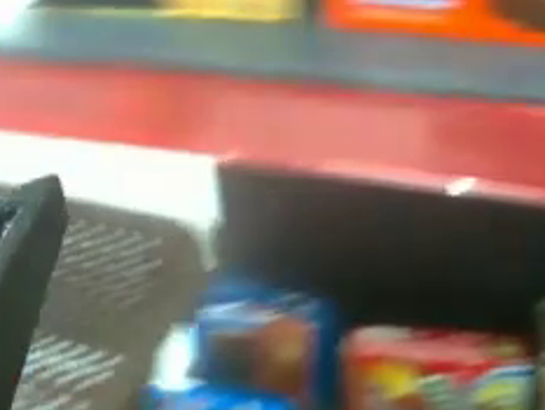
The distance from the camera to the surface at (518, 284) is 18.6 in.
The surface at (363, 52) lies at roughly 14.5 in from the camera.
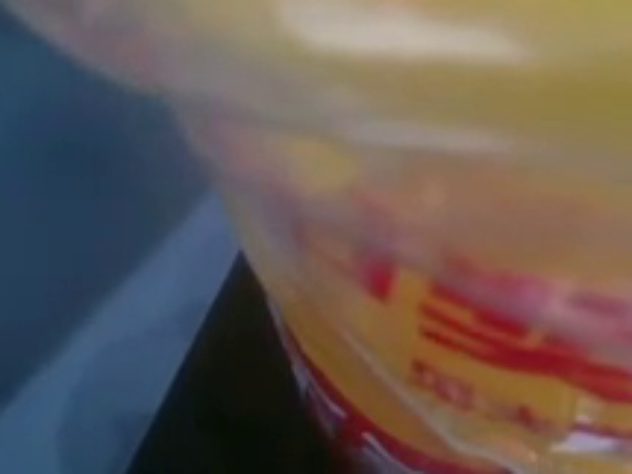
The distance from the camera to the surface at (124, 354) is 11.3 in.
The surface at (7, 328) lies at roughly 11.6 in from the camera.
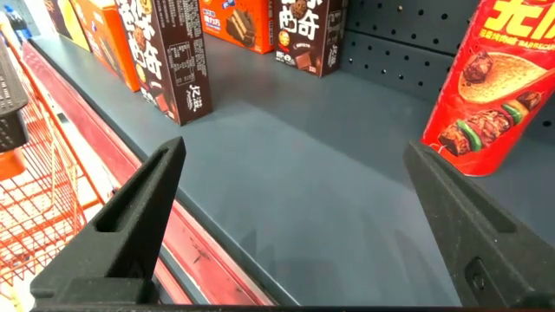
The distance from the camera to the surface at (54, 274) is 2.5 in.
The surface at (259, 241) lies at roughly 7.6 in from the camera.
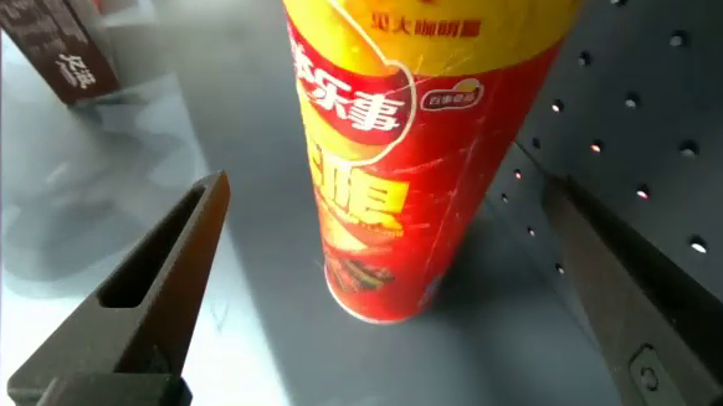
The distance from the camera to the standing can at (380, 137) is 3.8 in.
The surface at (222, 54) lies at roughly 13.7 in from the camera.
